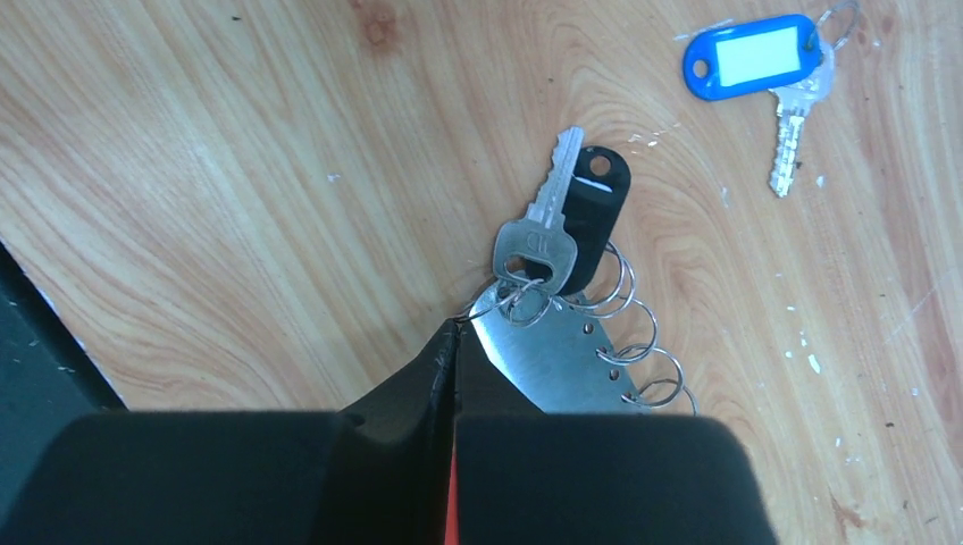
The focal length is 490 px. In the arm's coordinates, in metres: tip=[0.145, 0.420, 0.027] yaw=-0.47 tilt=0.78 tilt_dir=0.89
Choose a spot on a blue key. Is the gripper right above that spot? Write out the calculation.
Blue key: at (756, 56)
Where the gripper would land: (454, 328)
Offset right in the image ≈ 0.100 m
Offset up in the image ≈ 0.089 m
Image right, in the arm's axes = (cos(yaw), sin(yaw)) = (cos(-0.47), sin(-0.47)) = (0.892, -0.453)
Image up, in the arm's axes = (-sin(yaw), cos(yaw)) = (0.453, 0.892)
Move = offset right × image right + offset up × image up = 0.100 × (0.892, -0.453) + 0.089 × (0.453, 0.892) = (0.130, 0.034) m
Target = tip + move = (0.145, 0.420) + (0.130, 0.034) = (0.275, 0.454) m
Distance to move = √(0.130² + 0.034²) = 0.134 m
Lined up (within 0.02 m)? 0.134 ≥ 0.02, so no
